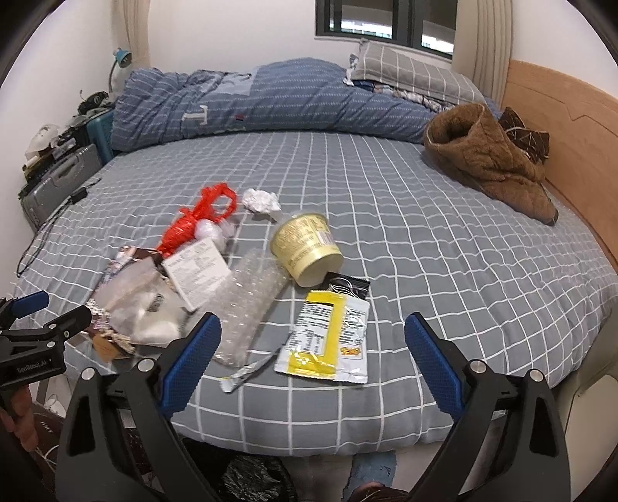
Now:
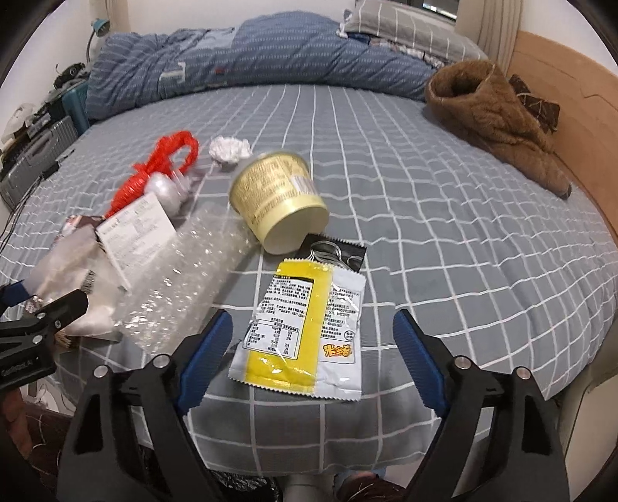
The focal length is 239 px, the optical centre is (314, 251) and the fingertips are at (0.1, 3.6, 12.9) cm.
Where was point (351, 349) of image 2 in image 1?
[360, 350]
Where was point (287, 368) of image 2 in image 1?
[317, 362]
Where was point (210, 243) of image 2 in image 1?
[260, 278]
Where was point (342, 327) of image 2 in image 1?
[353, 336]
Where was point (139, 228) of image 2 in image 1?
[200, 264]
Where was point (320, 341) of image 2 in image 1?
[338, 345]
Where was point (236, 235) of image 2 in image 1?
[277, 273]
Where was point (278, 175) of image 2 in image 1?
[308, 231]
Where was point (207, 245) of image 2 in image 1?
[258, 279]
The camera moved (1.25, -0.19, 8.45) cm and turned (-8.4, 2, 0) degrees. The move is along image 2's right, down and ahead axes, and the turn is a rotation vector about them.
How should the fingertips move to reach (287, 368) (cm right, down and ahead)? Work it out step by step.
Same point in image 1: (317, 362)
Lens distortion: small
With the camera's turn undone = (317, 362) rotated by (8.4, -2, 0) degrees = (309, 322)
Parallax in y = 322 - 368 = -46 px
Pixels from centre = 322 - 251 = 71 px
Depth = (focal length * move down - pixels from centre * move ahead) / parallax = (239 * (-0.19) - 71 * 8.45) / (-46) = (-45.41 - 599.95) / (-46) = -645.36 / (-46) = 14.0 cm
Right of the camera ≈ -1.7 cm
Down from the camera ≈ 7.5 cm
Offset = (right, down, depth) - fingertips = (-1.7, 7.5, 14.0) - (0.1, 3.6, 12.9) = (-1.8, 3.9, 1.1) cm
Between the fingers? no
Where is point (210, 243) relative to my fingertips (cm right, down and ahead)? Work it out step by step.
Same point in image 1: (260, 278)
Lens distortion: too large to triangulate
Depth ≈ 17.7 cm
Right of the camera ≈ -8.3 cm
Down from the camera ≈ -0.7 cm
Offset = (right, down, depth) - fingertips = (-8.3, -0.7, 17.7) - (0.1, 3.6, 12.9) = (-8.4, -4.3, 4.8) cm
Between the fingers? no
